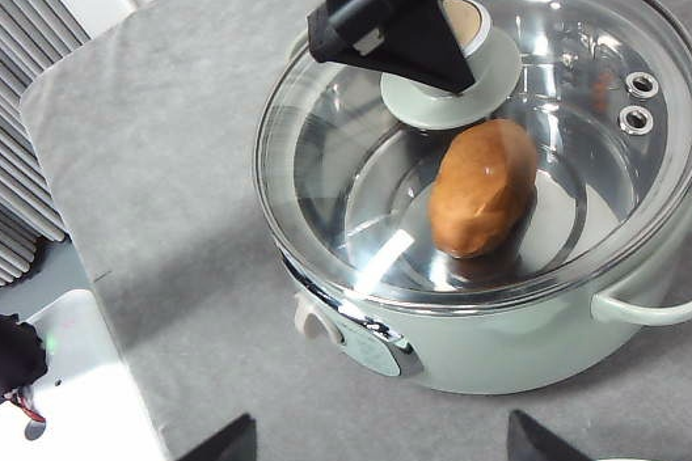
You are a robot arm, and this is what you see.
> how long is the potato actually, not in the image
No need to be exact.
9 centimetres
> Measure the width of the potato from the image. No need to be exact.
6 centimetres
> Depth estimate for the potato, please. No need to be exact.
34 centimetres
